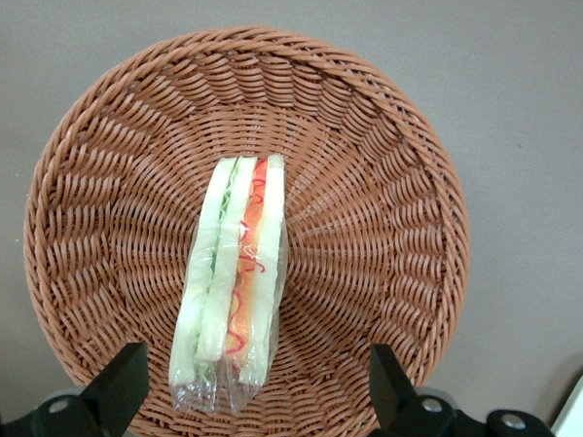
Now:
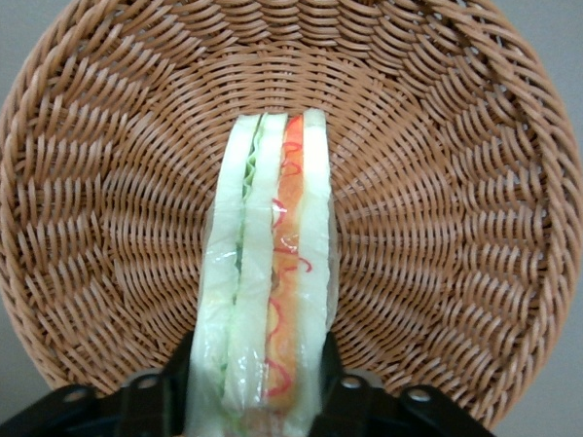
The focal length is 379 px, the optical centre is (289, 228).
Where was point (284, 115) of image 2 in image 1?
[255, 158]
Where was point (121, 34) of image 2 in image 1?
[133, 100]
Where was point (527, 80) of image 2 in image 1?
[424, 137]
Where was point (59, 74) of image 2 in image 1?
[86, 129]
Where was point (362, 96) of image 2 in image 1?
[313, 144]
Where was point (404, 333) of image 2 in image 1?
[352, 326]
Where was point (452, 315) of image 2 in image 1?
[387, 311]
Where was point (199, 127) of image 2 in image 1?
[189, 166]
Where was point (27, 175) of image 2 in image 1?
[56, 203]
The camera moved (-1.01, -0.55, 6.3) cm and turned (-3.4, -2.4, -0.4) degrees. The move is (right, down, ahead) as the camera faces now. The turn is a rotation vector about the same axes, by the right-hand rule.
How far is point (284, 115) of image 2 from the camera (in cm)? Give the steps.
Same point in image 1: (255, 158)
Lens distortion: small
With the camera's turn undone = (255, 158) rotated by (3.4, 2.4, 0.4) degrees = (271, 135)
Disparity in y = 135 - 115 = 20 px
Pixels from centre = 135 - 228 = -93 px
Depth = (focal length * move down - pixels from centre * move ahead) / disparity = (379 * (-0.55) - (-93) * 6.3) / 20 = (-208.45 - (-585.9)) / 20 = 377.45 / 20 = 18.9 cm
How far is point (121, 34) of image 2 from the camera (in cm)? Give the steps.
Same point in image 1: (133, 100)
Lens distortion: small
With the camera's turn undone = (133, 100) rotated by (3.4, 2.4, 0.4) degrees = (149, 76)
Disparity in y = 76 - 34 = 42 px
Pixels from centre = 76 - 228 = -152 px
Depth = (focal length * move down - pixels from centre * move ahead) / disparity = (379 * (-0.55) - (-152) * 6.3) / 42 = (-208.45 - (-957.6)) / 42 = 749.15 / 42 = 17.8 cm
